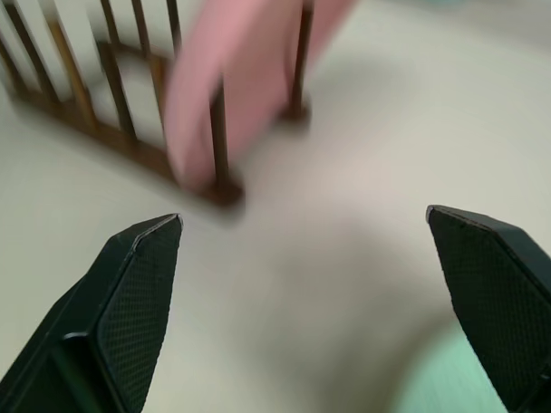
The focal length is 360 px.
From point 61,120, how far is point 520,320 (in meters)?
0.286

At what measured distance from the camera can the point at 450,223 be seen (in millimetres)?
92

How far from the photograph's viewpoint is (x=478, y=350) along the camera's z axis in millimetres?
81

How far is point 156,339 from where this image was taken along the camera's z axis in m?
0.081

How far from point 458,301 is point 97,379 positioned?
81 mm

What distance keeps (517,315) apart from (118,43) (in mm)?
309

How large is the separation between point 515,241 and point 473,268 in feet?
0.040

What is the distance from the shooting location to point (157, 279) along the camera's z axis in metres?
0.082

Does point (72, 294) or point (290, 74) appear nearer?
point (72, 294)

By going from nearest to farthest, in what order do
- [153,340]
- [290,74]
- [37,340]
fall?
1. [37,340]
2. [153,340]
3. [290,74]

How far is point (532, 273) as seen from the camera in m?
0.065

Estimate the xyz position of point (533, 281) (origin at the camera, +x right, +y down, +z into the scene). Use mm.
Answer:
(46, 13, 64)

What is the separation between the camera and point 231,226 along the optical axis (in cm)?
22.5

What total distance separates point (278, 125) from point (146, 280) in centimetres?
22.7

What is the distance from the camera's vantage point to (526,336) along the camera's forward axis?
6.5 cm

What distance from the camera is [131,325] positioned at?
0.067 m

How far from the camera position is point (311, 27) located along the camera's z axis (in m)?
0.226

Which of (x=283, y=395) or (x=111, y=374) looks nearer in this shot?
(x=111, y=374)

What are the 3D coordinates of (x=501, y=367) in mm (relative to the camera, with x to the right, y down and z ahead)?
(45, 32, 72)

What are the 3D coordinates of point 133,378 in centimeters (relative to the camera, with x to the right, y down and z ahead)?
(-2.7, 3.3, 6.8)

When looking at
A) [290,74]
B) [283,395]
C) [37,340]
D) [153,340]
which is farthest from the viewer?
[290,74]

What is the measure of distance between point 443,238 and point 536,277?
0.107 feet

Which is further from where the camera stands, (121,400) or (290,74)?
(290,74)
